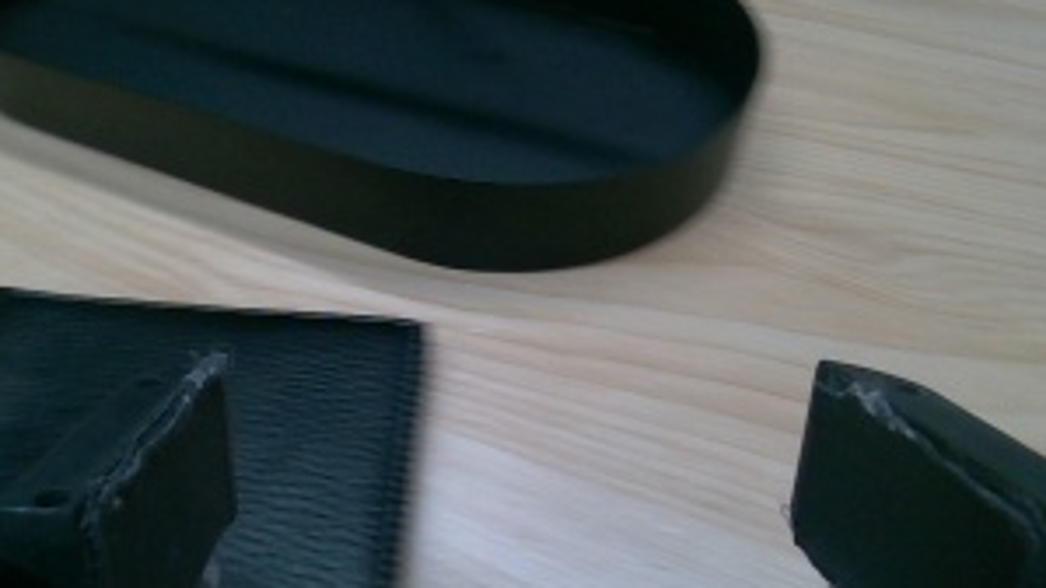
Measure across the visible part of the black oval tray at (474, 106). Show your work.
True size ~ 24.3 cm
Opposite edges: (5, 112), (739, 112)
Apparent size = 739 - 5 = 734 px
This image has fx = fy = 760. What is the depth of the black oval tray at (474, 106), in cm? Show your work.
Depth = focal length * true size / apparent size = 760 * 24.3 / 734 = 25.2 cm
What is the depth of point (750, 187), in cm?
23.3
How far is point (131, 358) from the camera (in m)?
0.186
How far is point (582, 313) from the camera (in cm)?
19.9
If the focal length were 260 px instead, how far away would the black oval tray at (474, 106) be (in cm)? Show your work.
Depth = focal length * true size / apparent size = 260 * 24.3 / 734 = 8.6 cm
